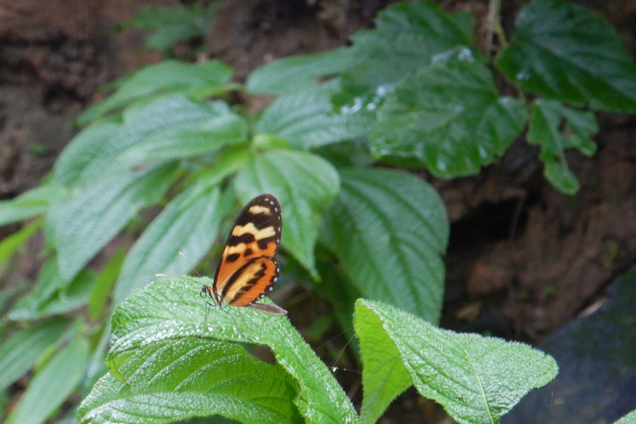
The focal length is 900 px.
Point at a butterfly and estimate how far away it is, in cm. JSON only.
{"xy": [250, 258], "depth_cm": 31.6}
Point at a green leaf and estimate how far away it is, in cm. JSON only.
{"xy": [244, 327], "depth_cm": 26.3}
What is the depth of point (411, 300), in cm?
46.5
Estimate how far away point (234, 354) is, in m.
0.276
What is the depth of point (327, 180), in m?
0.455
